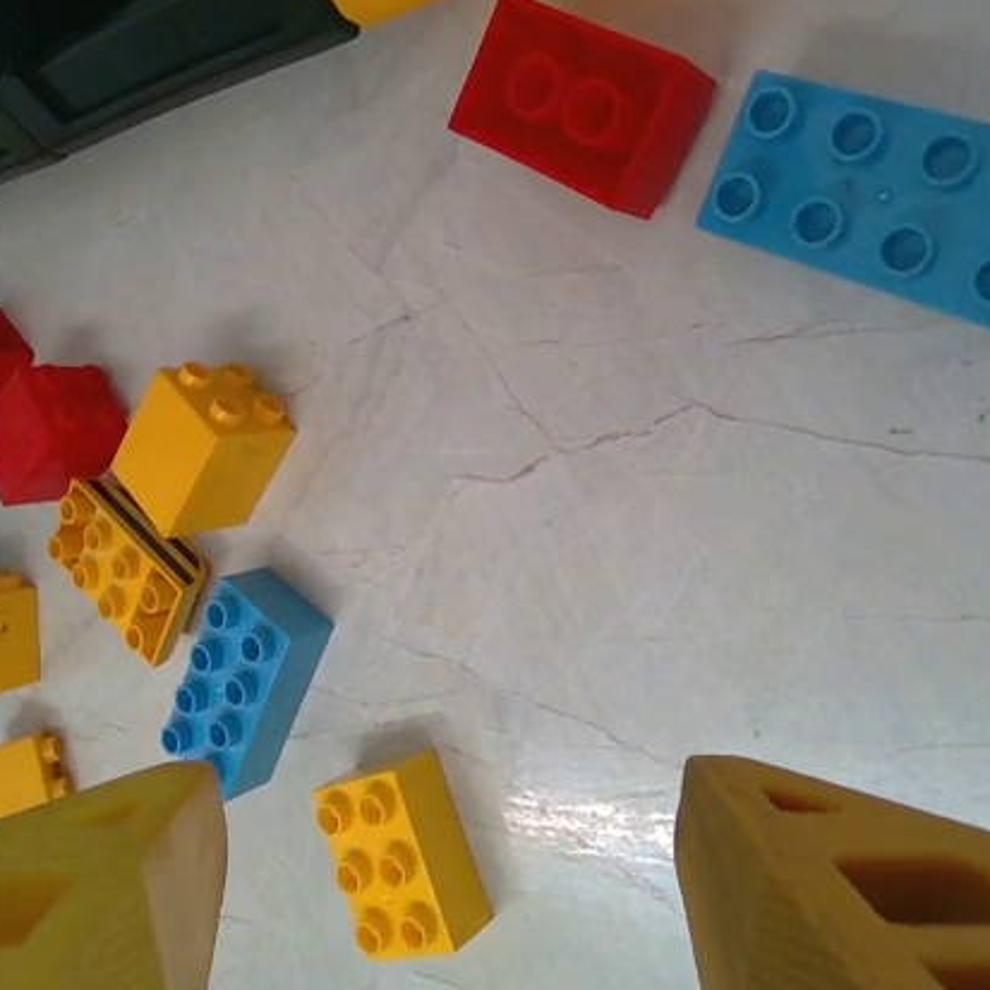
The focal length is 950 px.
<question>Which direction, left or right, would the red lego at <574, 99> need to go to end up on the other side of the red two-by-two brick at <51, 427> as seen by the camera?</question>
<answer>left</answer>
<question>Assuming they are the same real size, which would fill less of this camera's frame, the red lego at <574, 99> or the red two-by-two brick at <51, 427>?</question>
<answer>the red two-by-two brick</answer>
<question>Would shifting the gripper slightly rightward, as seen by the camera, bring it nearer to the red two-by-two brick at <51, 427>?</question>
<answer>no</answer>
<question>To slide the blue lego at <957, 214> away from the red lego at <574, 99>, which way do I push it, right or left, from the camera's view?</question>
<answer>right</answer>
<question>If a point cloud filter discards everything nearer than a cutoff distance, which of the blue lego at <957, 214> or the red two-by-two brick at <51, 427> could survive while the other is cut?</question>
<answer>the red two-by-two brick</answer>
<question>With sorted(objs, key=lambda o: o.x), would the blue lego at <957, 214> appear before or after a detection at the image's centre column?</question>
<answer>after</answer>
